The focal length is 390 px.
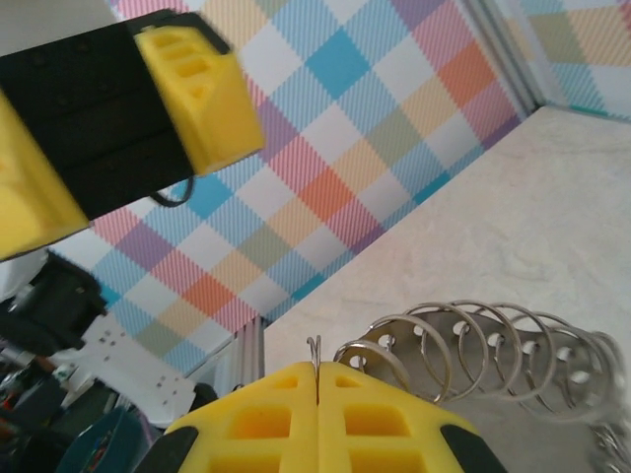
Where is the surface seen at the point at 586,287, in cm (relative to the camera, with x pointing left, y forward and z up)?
(-30.5, 42.5, -5.5)

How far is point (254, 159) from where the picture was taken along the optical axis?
74.4 cm

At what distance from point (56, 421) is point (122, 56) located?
13.069 ft

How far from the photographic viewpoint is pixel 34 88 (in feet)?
0.470

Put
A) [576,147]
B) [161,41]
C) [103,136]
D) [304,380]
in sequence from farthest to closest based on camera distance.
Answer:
[576,147] → [103,136] → [161,41] → [304,380]

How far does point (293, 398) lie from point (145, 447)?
94.6 centimetres

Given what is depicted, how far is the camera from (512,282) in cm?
49.5

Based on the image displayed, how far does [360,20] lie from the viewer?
2.170 ft

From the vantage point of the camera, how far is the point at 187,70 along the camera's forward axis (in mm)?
125

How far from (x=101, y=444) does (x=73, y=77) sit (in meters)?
1.080

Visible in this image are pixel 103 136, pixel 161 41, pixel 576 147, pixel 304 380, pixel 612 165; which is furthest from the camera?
pixel 576 147

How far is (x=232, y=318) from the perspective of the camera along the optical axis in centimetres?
90.7

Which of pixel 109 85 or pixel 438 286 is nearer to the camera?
pixel 109 85

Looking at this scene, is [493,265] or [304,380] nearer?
[304,380]

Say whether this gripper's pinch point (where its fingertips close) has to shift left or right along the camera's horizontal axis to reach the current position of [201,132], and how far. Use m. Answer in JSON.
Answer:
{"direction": "left", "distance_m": 0.032}

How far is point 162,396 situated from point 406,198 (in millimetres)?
586

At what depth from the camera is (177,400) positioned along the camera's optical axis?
0.557 metres

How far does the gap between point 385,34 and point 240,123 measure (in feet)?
2.168

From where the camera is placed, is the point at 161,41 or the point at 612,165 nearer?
the point at 161,41

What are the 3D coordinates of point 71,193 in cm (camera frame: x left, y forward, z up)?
(10.1, 16.1, 1.9)

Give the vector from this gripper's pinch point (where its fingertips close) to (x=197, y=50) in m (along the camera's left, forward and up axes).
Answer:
(0.040, 0.039, 0.099)

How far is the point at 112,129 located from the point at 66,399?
1.536 meters

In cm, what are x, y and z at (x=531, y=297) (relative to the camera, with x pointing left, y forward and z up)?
(-26.5, 46.2, -7.1)

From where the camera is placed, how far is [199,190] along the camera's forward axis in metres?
0.759

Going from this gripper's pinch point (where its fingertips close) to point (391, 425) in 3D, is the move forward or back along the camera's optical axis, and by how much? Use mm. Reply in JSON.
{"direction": "back", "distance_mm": 22}

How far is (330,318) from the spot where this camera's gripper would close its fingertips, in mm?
625

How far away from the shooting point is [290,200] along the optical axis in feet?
2.595
